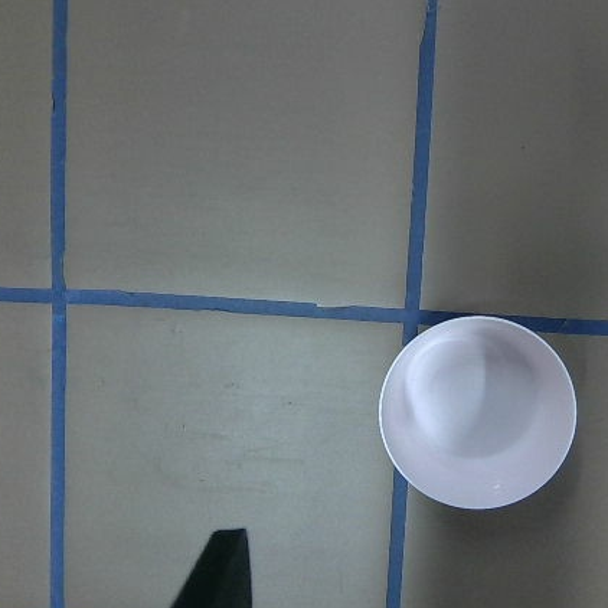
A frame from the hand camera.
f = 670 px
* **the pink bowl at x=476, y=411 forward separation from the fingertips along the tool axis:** 11 in.
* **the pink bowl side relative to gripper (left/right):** Right.
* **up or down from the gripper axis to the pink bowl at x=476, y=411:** Down.
